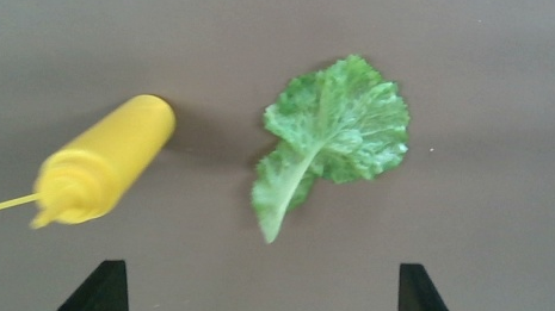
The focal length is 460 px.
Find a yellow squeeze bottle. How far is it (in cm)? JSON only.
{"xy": [105, 161], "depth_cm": 28.6}
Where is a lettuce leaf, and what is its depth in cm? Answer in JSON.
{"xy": [330, 135], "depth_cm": 39.5}
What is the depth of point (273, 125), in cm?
39.8
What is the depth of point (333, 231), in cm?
44.4
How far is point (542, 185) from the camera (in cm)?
42.7
